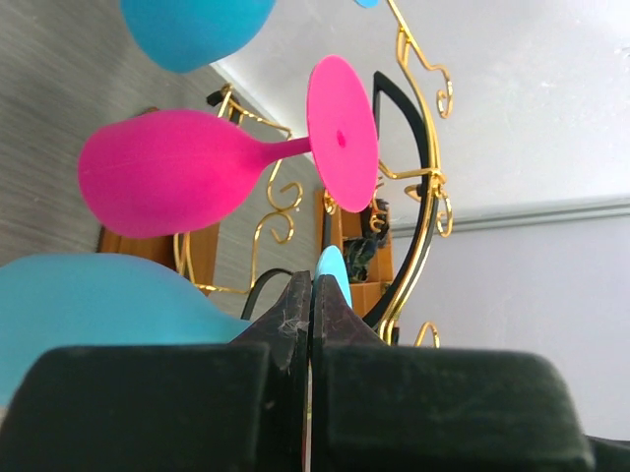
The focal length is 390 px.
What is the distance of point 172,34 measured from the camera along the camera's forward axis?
0.259m

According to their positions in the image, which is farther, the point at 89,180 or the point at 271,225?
the point at 271,225

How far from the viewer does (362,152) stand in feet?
0.677

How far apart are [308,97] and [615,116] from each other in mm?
616

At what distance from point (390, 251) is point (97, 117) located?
0.668 meters

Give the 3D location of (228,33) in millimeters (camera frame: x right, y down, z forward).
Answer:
(-60, -141, 264)

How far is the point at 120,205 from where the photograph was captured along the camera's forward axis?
229 millimetres

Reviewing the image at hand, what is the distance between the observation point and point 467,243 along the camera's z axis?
0.941 metres

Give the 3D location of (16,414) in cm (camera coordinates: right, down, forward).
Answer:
(-2.4, 1.4, 3.1)

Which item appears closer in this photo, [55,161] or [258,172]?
[258,172]

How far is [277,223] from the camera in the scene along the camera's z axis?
597mm

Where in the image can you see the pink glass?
[168,172]

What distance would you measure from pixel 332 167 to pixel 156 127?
11.1cm

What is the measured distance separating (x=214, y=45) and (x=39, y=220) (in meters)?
0.200

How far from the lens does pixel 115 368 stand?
3.3 centimetres

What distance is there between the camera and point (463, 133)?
0.635 m

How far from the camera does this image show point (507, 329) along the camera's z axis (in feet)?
2.745

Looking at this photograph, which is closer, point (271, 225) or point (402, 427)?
point (402, 427)
